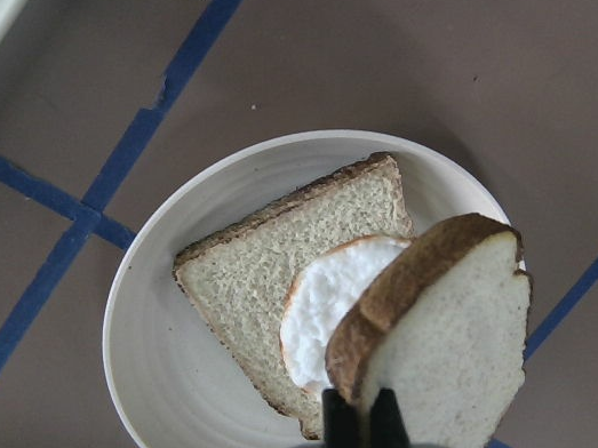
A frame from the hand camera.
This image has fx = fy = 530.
Which is more close to camera, pixel (360, 177) or pixel (513, 426)? Answer in a sentence. That's pixel (360, 177).
what depth is pixel (437, 102) at
Answer in a sentence. The camera is 24.2 cm from pixel (437, 102).
Please report the distance between the lens and pixel (411, 77). Tell me briefly. 23.6 cm or so.
